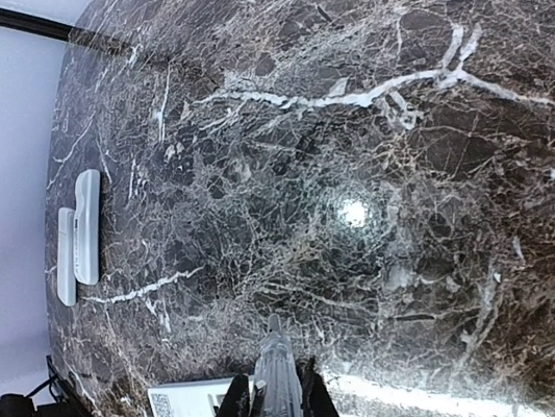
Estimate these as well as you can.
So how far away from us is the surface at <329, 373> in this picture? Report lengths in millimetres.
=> 165 millimetres.
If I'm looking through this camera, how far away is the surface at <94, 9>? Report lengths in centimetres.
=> 50.6 centimetres.
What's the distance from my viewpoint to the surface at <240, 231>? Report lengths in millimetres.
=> 214 millimetres.
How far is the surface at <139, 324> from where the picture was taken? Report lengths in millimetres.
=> 299 millimetres.
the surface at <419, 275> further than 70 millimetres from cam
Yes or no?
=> Yes.
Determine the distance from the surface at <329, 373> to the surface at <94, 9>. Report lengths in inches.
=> 25.7 inches.
